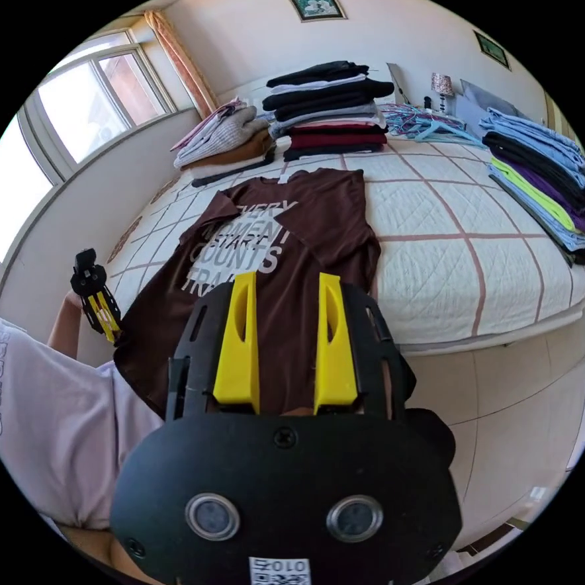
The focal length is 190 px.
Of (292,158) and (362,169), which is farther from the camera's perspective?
(292,158)

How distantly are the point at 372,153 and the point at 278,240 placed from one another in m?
0.470

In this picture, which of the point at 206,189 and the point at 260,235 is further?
the point at 206,189

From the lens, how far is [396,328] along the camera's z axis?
249mm

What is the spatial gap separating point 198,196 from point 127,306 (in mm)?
472

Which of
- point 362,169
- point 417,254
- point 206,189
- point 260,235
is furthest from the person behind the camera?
point 206,189

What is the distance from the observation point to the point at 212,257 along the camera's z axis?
0.350m

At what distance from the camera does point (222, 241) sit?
1.199 feet

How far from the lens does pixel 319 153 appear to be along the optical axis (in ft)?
1.692

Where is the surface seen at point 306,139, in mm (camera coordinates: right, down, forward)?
(45, -491, 482)

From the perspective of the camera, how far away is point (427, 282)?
224 mm

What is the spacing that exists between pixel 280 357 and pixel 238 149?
0.675 meters

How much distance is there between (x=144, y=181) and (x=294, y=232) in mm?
1364

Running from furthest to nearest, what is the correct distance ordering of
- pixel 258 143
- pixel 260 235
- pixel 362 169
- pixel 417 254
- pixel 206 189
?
pixel 206 189
pixel 258 143
pixel 362 169
pixel 260 235
pixel 417 254

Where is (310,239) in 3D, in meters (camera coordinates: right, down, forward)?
(0.029, -0.087, 0.297)

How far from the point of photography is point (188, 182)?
0.781 meters

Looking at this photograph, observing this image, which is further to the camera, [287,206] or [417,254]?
[287,206]

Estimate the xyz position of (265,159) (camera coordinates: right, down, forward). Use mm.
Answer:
(-95, -480, 572)

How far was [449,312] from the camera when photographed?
0.715 ft

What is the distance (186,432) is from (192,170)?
0.862 meters

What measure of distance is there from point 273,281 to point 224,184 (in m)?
0.532

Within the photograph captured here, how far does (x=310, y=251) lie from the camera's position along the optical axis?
0.285 metres

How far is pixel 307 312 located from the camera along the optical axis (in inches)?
9.99
